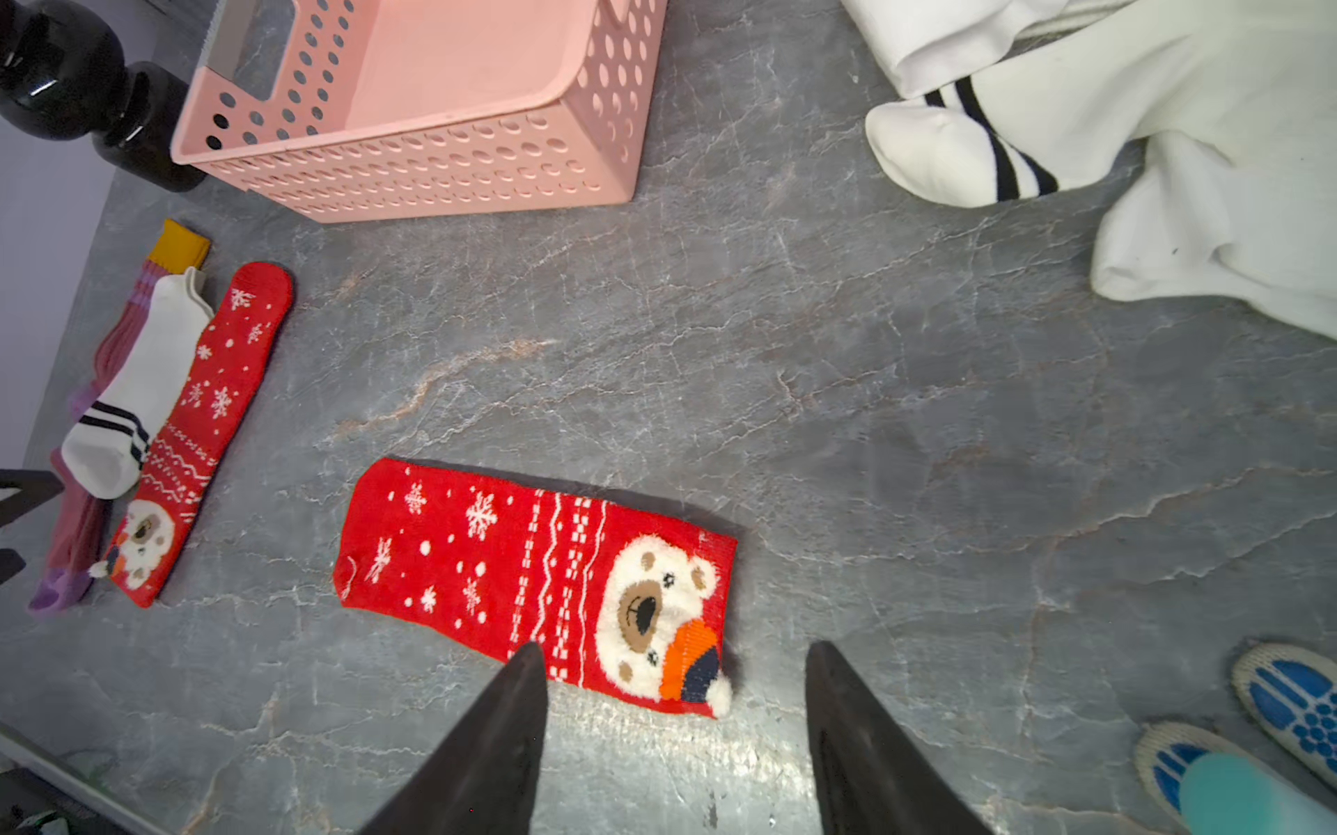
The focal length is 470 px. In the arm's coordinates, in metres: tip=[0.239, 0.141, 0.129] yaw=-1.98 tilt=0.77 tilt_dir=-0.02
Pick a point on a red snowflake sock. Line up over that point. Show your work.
Red snowflake sock: pixel (503, 563)
Spot straight below the gripper: (766, 596)
Error right in the picture ~ -0.133 m
Error up in the picture ~ 0.009 m
Picture right, in the arm's axes = (cos(yaw), sin(yaw)) = (cos(-1.98), sin(-1.98)) = (-0.398, -0.917)
Picture up, in the arm's axes = (-sin(yaw), cos(yaw)) = (0.917, -0.398)
Move = error right * picture right + error up * picture up = -0.133 * (-0.398, -0.917) + 0.009 * (0.917, -0.398) = (0.061, 0.118) m
Target = tip + move = (0.239, 0.141) + (0.061, 0.118) = (0.300, 0.259) m
Length of the move = sqrt(0.061**2 + 0.118**2) = 0.133 m
Lined up before the move (within 0.02 m)? 0.133 >= 0.02, so no
